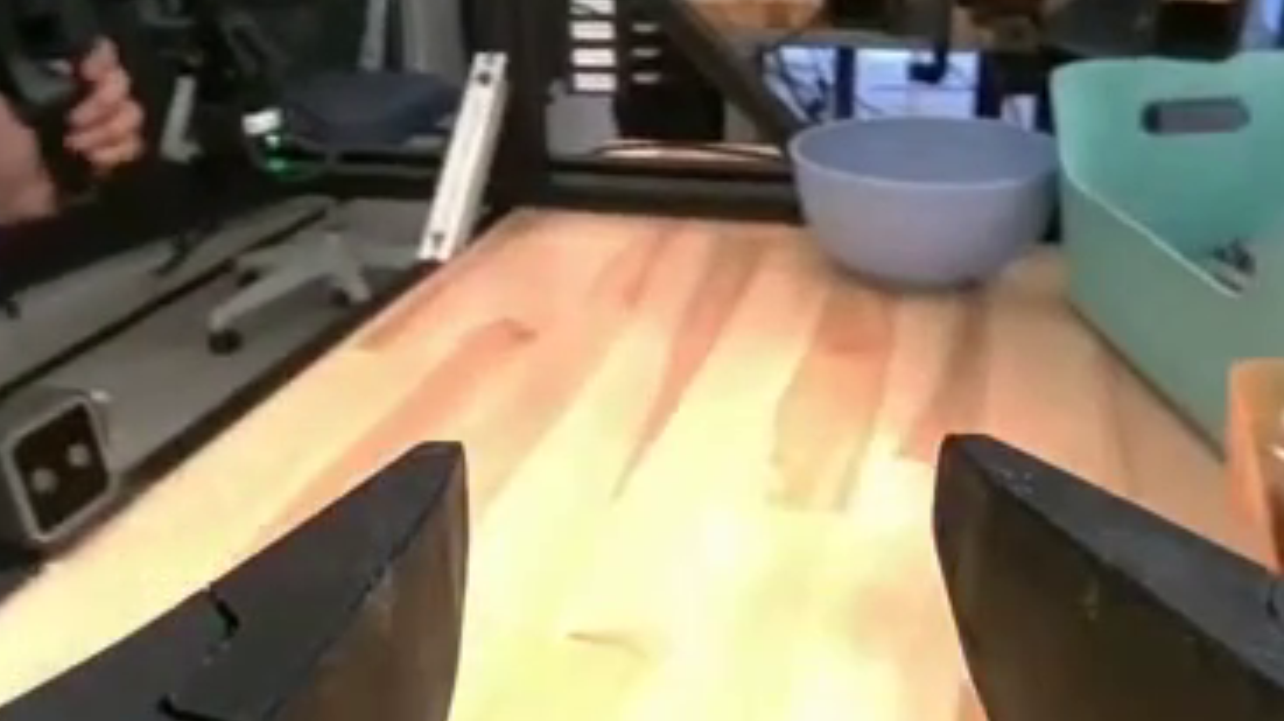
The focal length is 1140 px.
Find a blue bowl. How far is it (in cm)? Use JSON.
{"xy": [928, 190], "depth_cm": 56.4}
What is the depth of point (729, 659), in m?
0.35
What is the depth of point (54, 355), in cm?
264.4
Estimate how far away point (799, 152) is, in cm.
63.0
